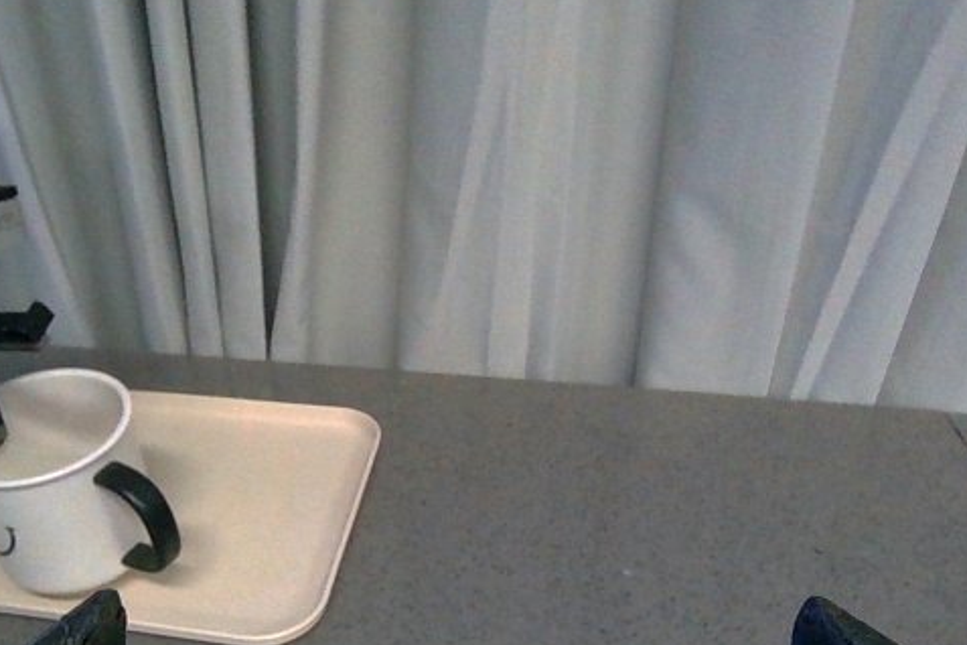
gap fingertips the mug ... 351 millimeters
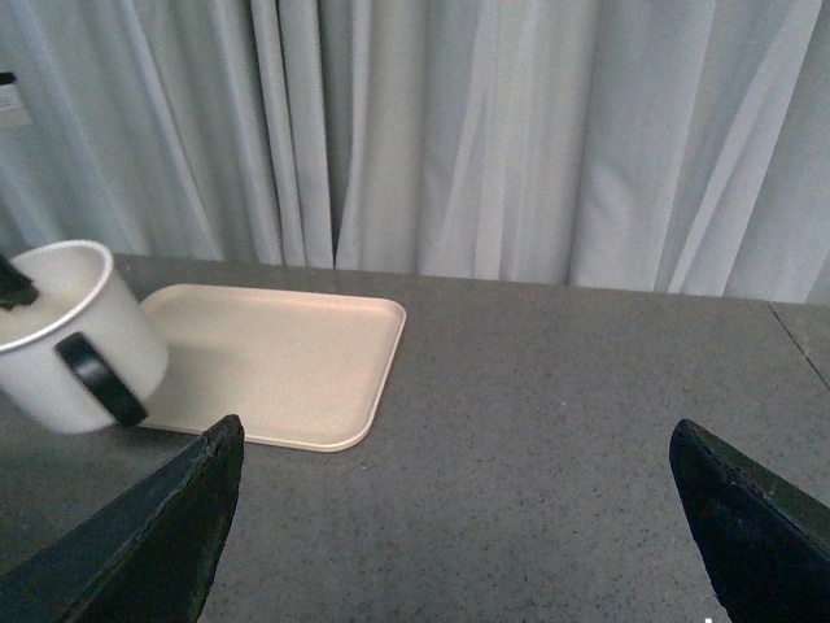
gap fingertips the mug ... 288 millimeters
